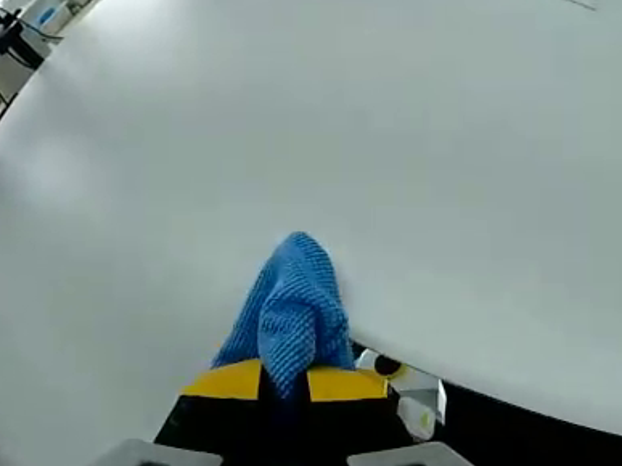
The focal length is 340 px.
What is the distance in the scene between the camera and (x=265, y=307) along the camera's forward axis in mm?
108

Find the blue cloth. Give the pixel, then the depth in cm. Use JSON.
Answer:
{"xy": [290, 310], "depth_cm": 10.7}

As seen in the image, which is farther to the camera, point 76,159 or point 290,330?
point 76,159

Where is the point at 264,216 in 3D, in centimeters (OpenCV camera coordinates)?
(-2.4, -0.9, 17.1)

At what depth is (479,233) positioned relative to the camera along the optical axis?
0.14 m

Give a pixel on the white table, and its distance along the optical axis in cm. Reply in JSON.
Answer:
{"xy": [409, 110], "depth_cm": 17.8}

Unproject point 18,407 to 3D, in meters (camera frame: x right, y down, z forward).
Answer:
(-0.208, 0.137, 0.154)

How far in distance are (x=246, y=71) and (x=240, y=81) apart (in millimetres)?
10

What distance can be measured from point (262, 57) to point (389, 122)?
0.378 feet

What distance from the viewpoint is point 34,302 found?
18.6 cm

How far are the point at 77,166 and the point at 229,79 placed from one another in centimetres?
14.8

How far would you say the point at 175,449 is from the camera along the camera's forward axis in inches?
2.24

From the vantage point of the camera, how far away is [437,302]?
0.447 ft

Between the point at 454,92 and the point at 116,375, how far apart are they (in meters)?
0.25

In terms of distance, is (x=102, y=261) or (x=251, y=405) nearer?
(x=251, y=405)

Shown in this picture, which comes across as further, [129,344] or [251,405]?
[129,344]

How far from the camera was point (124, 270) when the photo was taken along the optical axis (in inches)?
7.00

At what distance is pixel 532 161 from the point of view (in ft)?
0.49

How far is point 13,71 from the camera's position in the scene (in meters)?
0.54
